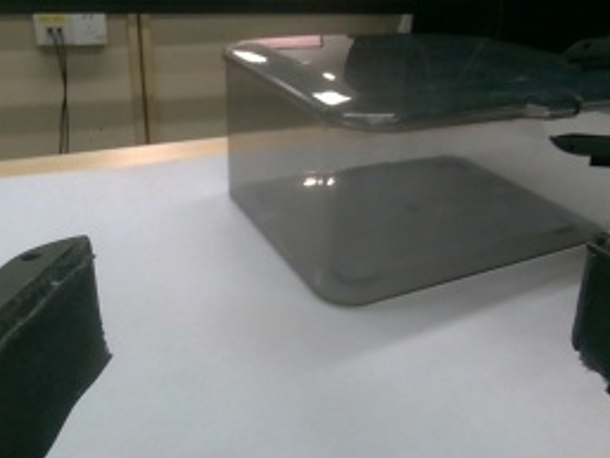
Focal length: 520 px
Prompt: How far into the scene is the spot at pixel column 186, row 361, counting from the camera? I need it in mm. Roughly is fine.
Response: Roughly 224 mm.

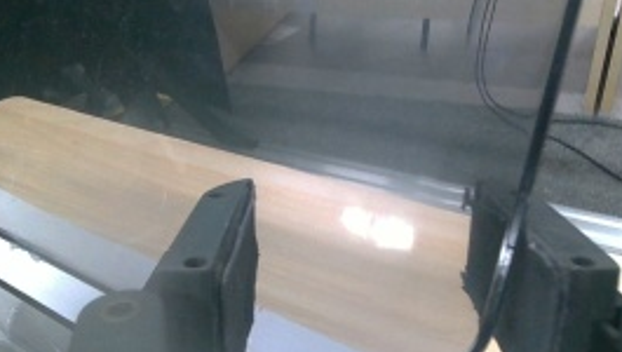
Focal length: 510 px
Prompt: How far into the scene is the spot at pixel column 557, row 167, counting from the camera? I need it in mm. Roughly is fine.
Response: Roughly 1172 mm.

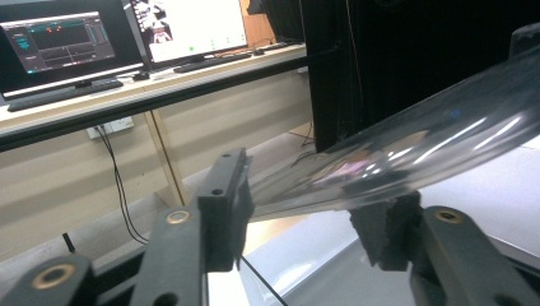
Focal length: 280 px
Prompt: How far into the scene is the spot at pixel column 313, row 295, counting from the camera? I need it in mm. Roughly is fine.
Response: Roughly 239 mm.

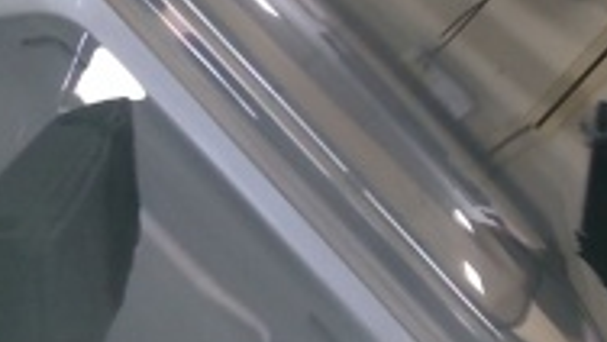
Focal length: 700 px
Prompt: How far into the scene is the spot at pixel column 201, row 324, counting from the camera? I need it in mm. Roughly is fine.
Response: Roughly 250 mm.

